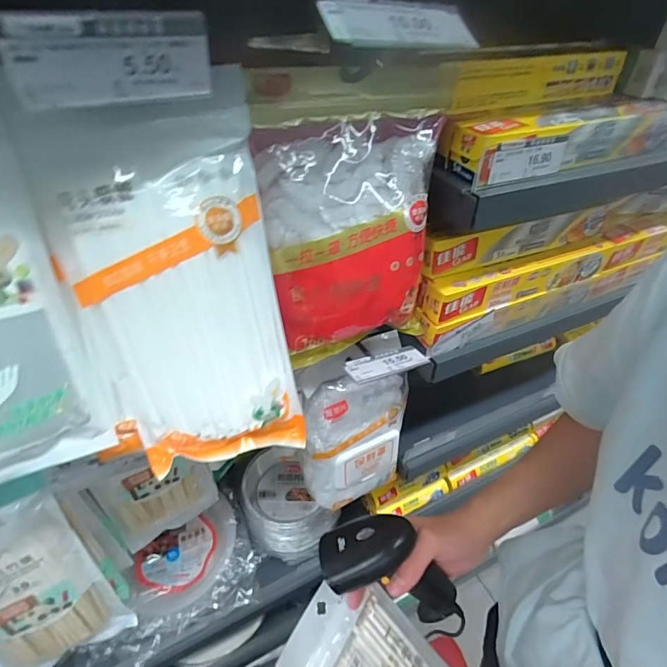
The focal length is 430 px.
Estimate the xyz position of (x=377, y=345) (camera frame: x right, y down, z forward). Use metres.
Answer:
(0.063, 0.018, 0.611)

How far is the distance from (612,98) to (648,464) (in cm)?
47.2

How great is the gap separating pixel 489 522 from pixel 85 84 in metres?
0.479

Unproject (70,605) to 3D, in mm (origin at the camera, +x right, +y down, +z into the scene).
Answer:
(-322, 335, 533)

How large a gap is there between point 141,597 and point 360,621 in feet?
1.577

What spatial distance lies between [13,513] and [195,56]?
470mm

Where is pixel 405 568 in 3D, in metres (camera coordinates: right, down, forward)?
(0.068, 0.221, 0.395)

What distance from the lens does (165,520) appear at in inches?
27.84

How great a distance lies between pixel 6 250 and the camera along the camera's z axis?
0.304m

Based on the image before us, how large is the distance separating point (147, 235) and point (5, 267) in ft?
0.303

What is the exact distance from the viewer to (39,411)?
346 mm

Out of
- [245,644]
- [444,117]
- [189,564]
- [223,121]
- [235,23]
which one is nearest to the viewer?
[223,121]

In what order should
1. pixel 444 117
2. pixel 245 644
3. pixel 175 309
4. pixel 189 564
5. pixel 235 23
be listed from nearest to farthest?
pixel 175 309 → pixel 444 117 → pixel 235 23 → pixel 189 564 → pixel 245 644

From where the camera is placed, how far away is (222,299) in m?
0.360

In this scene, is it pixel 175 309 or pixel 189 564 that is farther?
pixel 189 564

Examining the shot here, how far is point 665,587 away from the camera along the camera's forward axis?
26.5cm

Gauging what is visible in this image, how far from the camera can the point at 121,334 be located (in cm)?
35.8

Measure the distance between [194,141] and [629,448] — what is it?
388mm

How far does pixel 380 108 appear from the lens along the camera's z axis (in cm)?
38.9

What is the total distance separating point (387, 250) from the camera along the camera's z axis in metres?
0.429

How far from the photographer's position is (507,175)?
433 mm

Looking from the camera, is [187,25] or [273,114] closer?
[187,25]

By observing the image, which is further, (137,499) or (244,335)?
(137,499)
